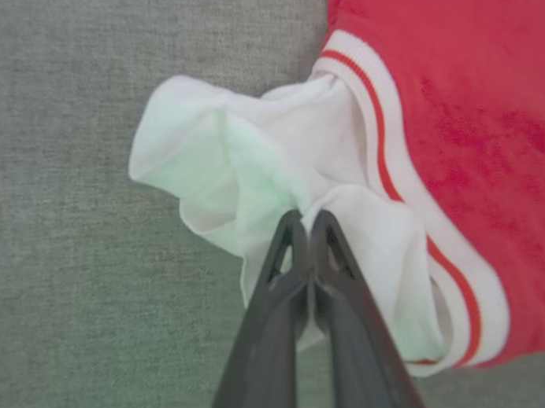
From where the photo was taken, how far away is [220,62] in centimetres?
12.5

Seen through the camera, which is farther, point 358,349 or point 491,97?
point 491,97

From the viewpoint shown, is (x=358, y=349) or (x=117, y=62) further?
(x=117, y=62)

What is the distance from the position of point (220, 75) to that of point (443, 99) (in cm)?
8.3

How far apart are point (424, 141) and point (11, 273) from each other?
140 mm

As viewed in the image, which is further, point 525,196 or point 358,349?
point 525,196

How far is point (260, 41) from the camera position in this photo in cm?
12.6

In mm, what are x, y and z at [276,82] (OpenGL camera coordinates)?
(1, 41, -126)

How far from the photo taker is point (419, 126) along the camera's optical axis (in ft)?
0.448

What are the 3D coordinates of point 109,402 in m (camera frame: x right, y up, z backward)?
(-0.048, -0.059, -0.124)

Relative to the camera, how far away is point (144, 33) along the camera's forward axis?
0.405ft

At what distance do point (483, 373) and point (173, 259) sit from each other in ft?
0.375

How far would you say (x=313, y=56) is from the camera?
127 mm

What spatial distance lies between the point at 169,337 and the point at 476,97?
137mm

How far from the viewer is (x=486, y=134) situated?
140mm

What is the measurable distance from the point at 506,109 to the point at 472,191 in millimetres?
37

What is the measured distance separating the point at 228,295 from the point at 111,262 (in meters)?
0.037

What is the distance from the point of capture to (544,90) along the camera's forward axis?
14.4cm

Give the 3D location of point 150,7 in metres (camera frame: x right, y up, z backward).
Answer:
(-0.041, 0.065, -0.124)

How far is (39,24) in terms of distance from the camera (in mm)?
121

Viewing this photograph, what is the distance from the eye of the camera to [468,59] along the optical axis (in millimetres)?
138
